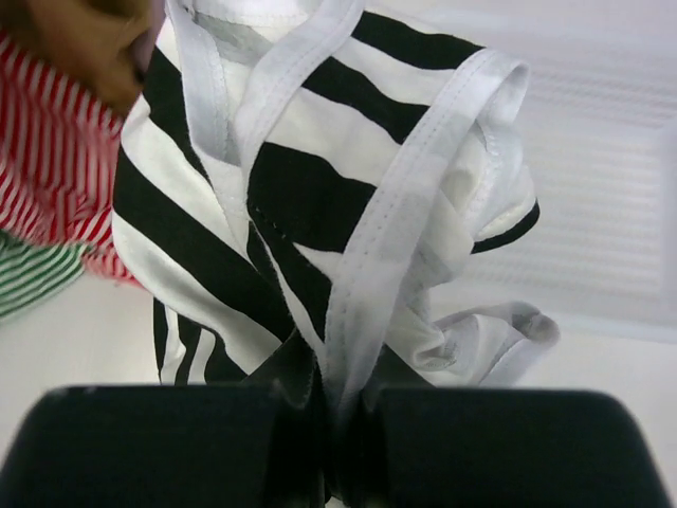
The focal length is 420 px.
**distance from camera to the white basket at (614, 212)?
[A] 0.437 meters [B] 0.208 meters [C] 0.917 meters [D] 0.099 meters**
A

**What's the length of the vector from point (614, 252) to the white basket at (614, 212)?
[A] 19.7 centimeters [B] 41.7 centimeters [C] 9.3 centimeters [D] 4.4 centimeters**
D

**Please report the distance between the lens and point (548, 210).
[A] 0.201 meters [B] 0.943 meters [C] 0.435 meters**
C

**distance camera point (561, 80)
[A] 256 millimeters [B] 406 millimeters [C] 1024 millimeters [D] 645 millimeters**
B

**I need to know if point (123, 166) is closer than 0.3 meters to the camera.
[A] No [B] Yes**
B

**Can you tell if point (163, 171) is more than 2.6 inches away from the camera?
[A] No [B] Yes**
B

